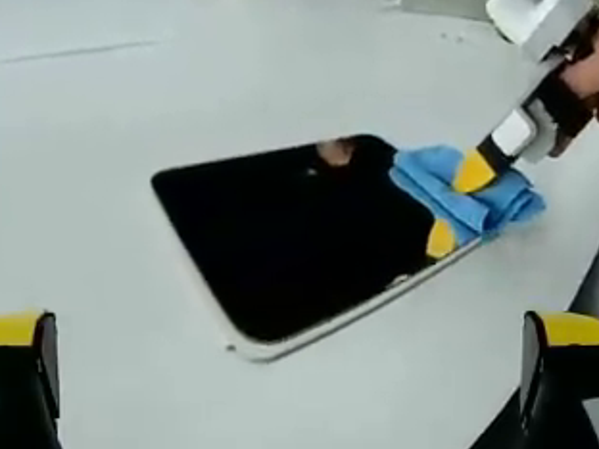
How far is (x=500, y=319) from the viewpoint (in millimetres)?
259

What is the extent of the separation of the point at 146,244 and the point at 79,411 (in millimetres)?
128

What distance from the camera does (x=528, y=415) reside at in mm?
82

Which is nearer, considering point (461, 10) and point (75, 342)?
point (75, 342)

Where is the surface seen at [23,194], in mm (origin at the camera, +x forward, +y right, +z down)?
(267, -215, -15)

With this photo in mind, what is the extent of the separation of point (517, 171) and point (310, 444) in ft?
0.820

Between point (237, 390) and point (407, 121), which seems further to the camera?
point (407, 121)

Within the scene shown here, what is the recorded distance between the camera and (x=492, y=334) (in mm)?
248

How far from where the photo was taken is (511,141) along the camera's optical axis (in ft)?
0.828

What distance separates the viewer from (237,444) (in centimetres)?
17.0

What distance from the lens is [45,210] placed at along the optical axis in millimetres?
261

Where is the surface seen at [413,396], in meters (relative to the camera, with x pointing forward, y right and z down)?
(0.205, 0.062, 0.097)

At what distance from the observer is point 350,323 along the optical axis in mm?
242

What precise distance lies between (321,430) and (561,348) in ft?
0.428

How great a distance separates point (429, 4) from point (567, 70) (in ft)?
4.138

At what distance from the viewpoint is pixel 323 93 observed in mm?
555

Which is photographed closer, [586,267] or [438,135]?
[586,267]

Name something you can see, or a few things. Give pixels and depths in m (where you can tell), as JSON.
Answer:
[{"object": "mirror", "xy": [287, 235]}, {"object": "cloth", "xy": [511, 204], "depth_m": 0.289}]
